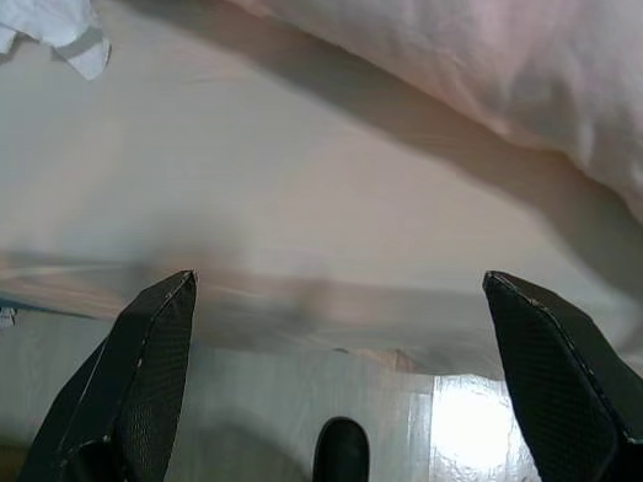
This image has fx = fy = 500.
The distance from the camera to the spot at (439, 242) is 27.9 centimetres.
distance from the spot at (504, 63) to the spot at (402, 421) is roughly 58.3 centimetres
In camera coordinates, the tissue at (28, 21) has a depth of 37.0 centimetres.
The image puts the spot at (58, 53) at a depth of 36.5 centimetres.
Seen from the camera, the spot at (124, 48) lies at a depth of 35.8 centimetres.
